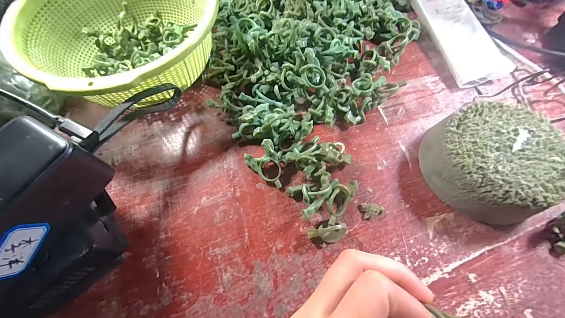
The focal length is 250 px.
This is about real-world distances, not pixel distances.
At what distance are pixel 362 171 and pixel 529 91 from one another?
22.9cm

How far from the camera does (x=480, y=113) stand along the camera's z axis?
226 mm

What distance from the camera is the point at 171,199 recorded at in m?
0.240

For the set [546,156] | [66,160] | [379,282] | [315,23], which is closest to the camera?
[379,282]

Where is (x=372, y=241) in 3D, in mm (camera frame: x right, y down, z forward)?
(81, 74, 221)

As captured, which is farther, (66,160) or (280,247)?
(280,247)

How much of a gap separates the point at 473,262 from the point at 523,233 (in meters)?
0.058

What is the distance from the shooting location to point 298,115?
280 millimetres

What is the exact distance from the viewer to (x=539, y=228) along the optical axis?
0.732 ft

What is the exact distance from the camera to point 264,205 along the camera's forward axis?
236mm

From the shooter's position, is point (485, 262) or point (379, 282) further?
point (485, 262)

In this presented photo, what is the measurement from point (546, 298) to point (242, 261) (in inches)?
9.84

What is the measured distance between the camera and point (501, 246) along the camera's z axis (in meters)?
0.217

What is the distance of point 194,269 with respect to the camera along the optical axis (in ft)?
0.700

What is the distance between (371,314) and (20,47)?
34.6 cm

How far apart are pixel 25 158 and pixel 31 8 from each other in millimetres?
206

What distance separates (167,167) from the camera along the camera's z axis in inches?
10.04

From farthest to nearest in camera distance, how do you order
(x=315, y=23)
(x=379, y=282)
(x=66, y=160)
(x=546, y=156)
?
(x=315, y=23)
(x=546, y=156)
(x=66, y=160)
(x=379, y=282)

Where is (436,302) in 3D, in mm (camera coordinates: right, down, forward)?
(126, 118, 202)

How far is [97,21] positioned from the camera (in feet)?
1.017

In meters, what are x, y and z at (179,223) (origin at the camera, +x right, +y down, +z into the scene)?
(-0.096, 0.060, 0.230)
